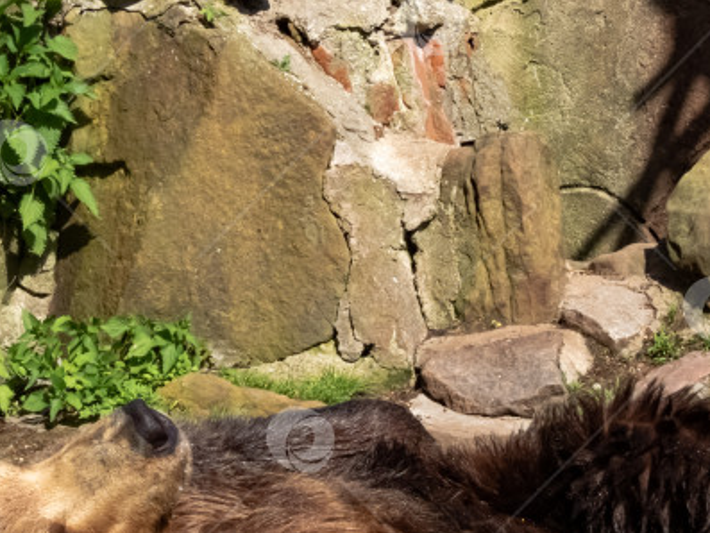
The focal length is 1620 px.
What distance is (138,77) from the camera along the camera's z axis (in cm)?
739

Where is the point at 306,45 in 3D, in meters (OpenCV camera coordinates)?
(-0.23, -1.04, 7.71)

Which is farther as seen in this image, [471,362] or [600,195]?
[600,195]

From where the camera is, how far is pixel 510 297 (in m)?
7.51

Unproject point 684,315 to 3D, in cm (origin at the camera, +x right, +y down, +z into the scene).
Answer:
(151, 22, 740)

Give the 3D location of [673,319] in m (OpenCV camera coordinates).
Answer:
(1.46, 0.24, 7.43)

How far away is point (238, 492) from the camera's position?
4.12m

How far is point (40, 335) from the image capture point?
7107 millimetres

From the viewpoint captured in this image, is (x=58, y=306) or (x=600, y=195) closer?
(x=58, y=306)

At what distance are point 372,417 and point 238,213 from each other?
114 inches

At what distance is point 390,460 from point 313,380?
2.77m

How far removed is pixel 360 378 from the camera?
7.23 m

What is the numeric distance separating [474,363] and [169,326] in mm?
1350

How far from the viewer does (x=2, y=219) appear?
24.0ft

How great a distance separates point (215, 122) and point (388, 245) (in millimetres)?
961

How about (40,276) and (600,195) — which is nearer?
(40,276)

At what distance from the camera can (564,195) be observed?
920 cm

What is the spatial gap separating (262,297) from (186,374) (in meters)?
0.56

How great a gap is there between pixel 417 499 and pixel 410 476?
94 mm

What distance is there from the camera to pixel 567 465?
14.0ft

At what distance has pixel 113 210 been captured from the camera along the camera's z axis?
24.3 feet
